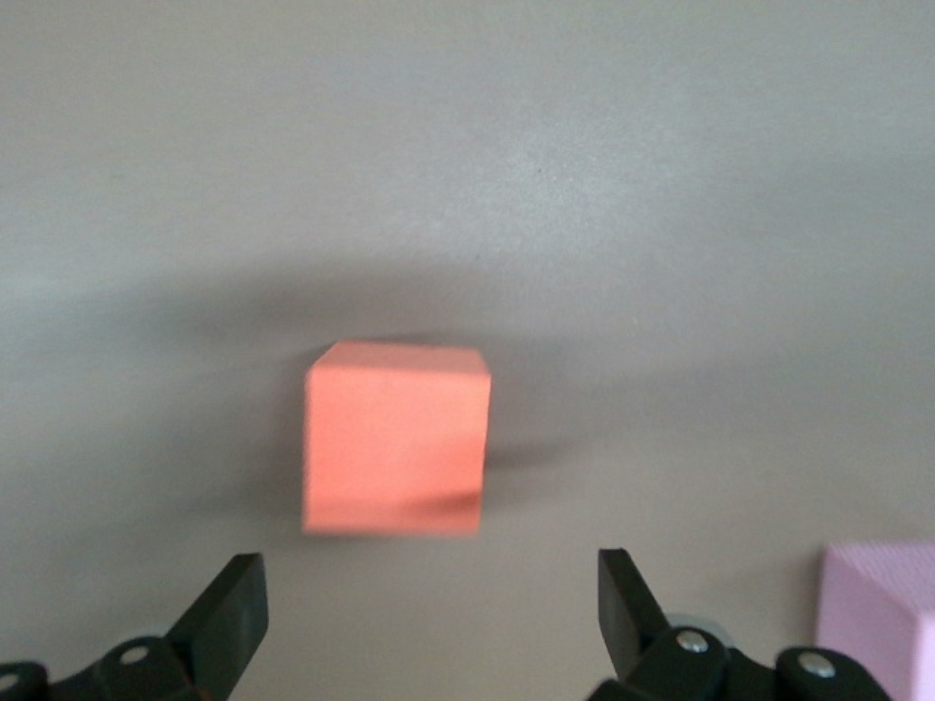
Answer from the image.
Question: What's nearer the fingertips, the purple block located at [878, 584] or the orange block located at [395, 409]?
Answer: orange block

